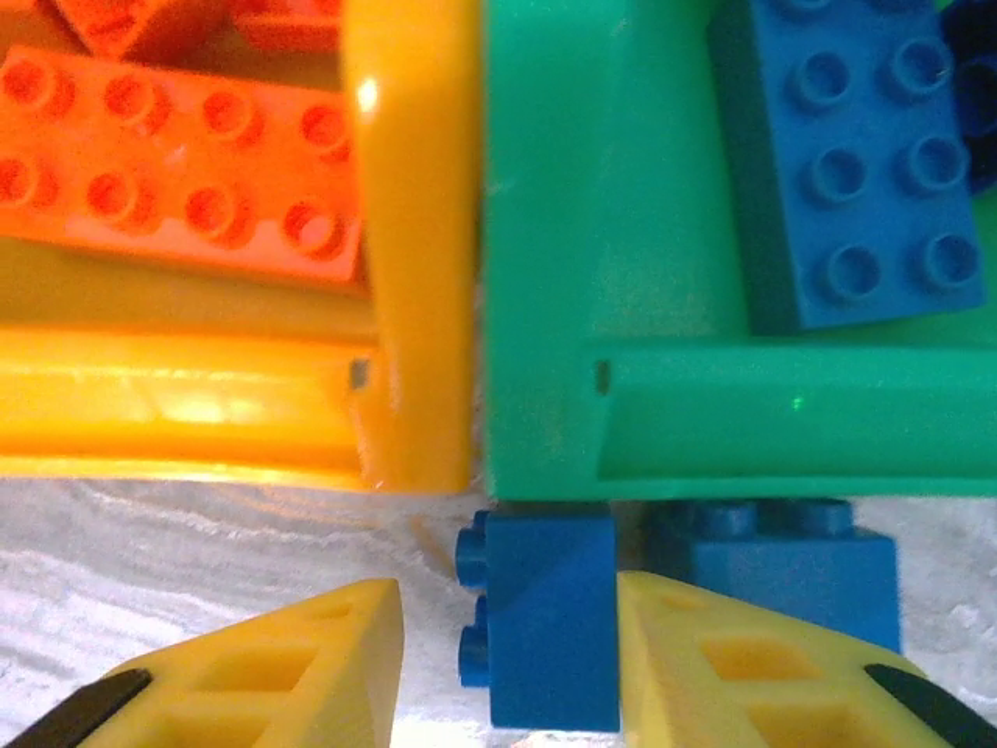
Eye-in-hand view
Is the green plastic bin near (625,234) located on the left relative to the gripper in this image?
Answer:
no
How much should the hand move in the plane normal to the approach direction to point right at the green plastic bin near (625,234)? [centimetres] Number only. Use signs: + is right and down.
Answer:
2.3, -4.6
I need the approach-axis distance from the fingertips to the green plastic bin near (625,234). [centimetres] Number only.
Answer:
4.9
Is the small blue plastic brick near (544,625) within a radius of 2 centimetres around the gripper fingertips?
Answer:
yes
